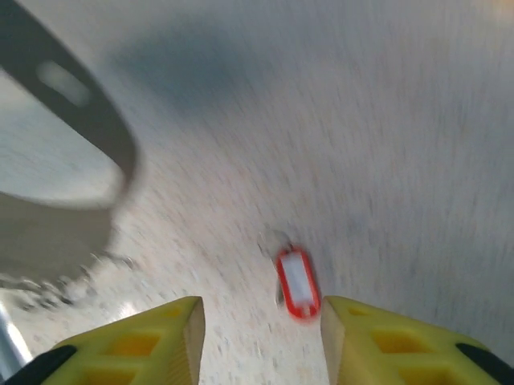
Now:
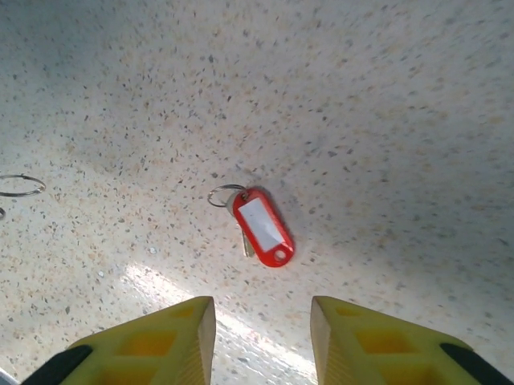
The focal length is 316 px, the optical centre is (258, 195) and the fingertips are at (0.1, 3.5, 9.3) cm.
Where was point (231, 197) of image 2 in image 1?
[277, 247]
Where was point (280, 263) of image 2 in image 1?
[304, 317]
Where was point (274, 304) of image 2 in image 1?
[289, 353]
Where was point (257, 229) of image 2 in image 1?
[291, 281]
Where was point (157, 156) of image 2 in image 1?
[225, 199]
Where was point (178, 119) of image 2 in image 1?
[251, 175]
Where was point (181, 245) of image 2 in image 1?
[220, 277]
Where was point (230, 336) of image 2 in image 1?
[240, 373]
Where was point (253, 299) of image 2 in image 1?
[271, 344]
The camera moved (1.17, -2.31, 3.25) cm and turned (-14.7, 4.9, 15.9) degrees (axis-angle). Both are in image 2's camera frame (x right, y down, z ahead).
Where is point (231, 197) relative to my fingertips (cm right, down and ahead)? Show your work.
In image 1: (277, 247)
Lens distortion: small
Corrected for the turn = (277, 247) rotated by (14.7, -4.9, -15.9) degrees = (252, 163)
Disparity in y = 163 - 197 = -34 px
Pixels from centre = 163 - 195 = -32 px
Depth = (focal length × move down - pixels from centre × move ahead) / disparity = (316 × (-2.31) - (-32) × 3.25) / (-34) = (-729.96 - (-104)) / (-34) = -625.96 / (-34) = 18.4 cm
Right of the camera = (x - centre x) × depth / focal length = (231 - 258) × 18.4 / 316 = -1.6 cm
Down from the camera = (y - centre y) × depth / focal length = (197 - 195) × 18.4 / 316 = 0.1 cm
Offset = (right, down, depth) - fingertips = (-1.6, 0.1, 18.4) - (0.1, 3.5, 9.3) = (-1.7, -3.4, 9.1) cm
Is that point where the fingertips would close? no
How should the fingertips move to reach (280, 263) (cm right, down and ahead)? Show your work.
In image 1: (304, 317)
Lens distortion: small
Corrected for the turn = (304, 317) rotated by (14.7, -4.9, -15.9) degrees = (294, 218)
Disparity in y = 218 - 263 = -45 px
Pixels from centre = 218 - 195 = 23 px
Depth = (focal length × move down - pixels from centre × move ahead) / disparity = (316 × (-2.31) - 23 × 3.25) / (-45) = (-729.96 - 74.75) / (-45) = -804.71 / (-45) = 17.9 cm
Right of the camera = (x - centre x) × depth / focal length = (280 - 258) × 17.9 / 316 = 1.2 cm
Down from the camera = (y - centre y) × depth / focal length = (263 - 195) × 17.9 / 316 = 3.9 cm
Offset = (right, down, depth) - fingertips = (1.2, 3.9, 17.9) - (0.1, 3.5, 9.3) = (1.1, 0.4, 8.6) cm
Is that point where the fingertips would close? no
